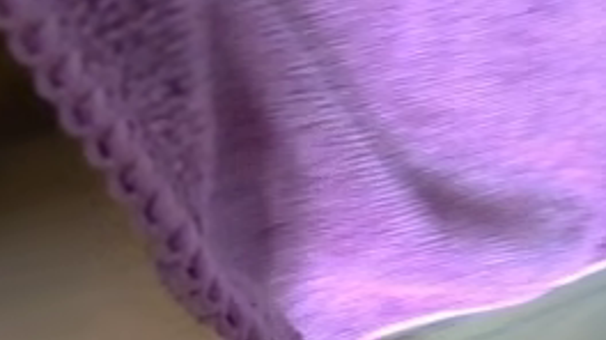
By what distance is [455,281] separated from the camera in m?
0.18

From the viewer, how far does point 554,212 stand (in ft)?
0.64

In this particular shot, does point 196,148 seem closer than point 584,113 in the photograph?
Yes

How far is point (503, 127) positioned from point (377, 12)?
0.162 feet

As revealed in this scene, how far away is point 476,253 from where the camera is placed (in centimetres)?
18.0

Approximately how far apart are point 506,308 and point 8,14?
0.16 m

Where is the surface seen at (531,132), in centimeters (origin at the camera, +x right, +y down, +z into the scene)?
(5.7, -0.9, 18.0)

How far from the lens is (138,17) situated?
4.51 inches

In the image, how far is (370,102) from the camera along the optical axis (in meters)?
0.15

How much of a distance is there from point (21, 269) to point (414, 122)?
81 millimetres

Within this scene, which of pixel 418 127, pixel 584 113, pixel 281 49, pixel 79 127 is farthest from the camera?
pixel 584 113

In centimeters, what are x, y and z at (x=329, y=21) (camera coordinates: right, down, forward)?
(0.5, -2.6, 13.7)

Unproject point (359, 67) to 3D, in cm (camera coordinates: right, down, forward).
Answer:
(1.1, -1.9, 14.3)

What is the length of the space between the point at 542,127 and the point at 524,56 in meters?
0.02

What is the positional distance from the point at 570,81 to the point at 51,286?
0.429 feet

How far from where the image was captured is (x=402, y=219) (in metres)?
0.16

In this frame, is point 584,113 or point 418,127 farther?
point 584,113

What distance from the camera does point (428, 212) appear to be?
165mm

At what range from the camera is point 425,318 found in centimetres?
18.5

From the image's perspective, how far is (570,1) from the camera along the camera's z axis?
17.5cm

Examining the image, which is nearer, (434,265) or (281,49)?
(281,49)

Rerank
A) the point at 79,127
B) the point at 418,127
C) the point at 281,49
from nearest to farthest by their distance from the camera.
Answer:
the point at 79,127 → the point at 281,49 → the point at 418,127
